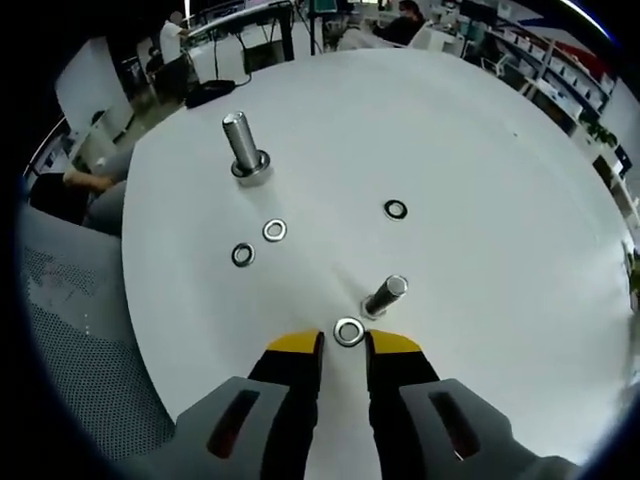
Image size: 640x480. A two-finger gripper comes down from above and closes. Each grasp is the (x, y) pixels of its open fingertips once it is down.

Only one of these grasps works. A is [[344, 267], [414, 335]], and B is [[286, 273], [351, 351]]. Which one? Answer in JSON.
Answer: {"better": "A", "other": "misses"}

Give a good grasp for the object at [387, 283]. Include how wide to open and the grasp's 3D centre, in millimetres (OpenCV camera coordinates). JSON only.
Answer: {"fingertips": [[360, 343], [401, 262]], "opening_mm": 48, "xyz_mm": [23, 32, 102]}

